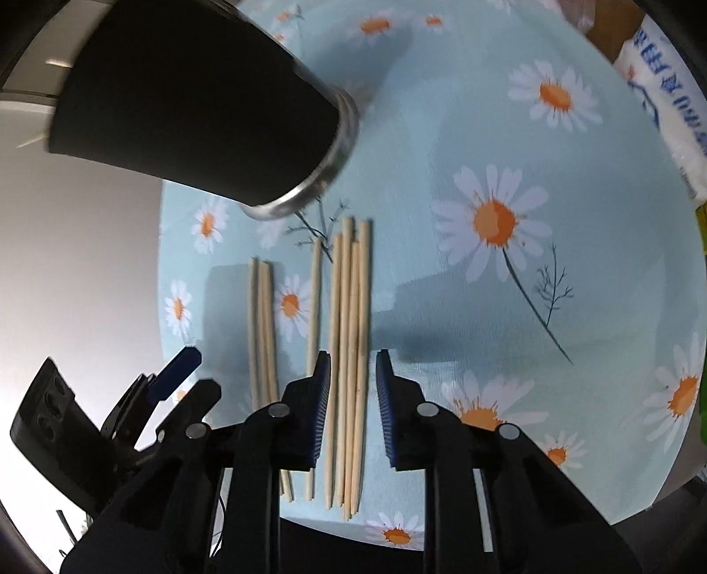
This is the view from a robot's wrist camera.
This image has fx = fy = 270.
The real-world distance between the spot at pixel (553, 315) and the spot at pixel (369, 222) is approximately 11.0 cm.
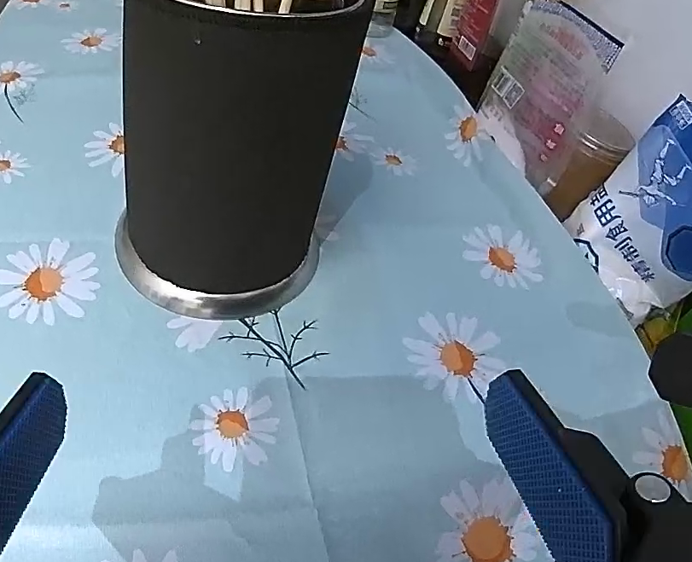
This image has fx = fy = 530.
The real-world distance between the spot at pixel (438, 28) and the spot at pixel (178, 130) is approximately 43.4 cm.
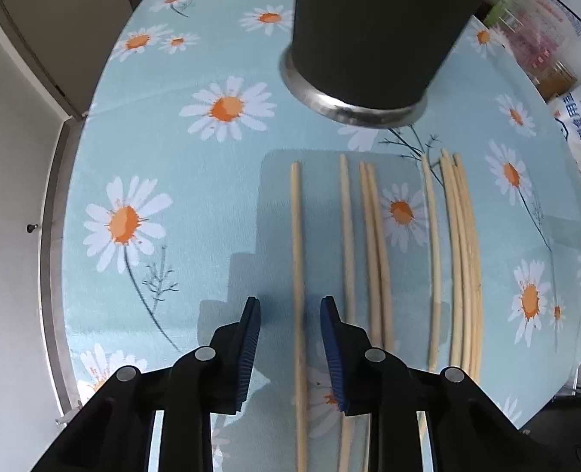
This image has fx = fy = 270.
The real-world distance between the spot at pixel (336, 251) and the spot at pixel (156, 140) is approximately 13.4 cm.
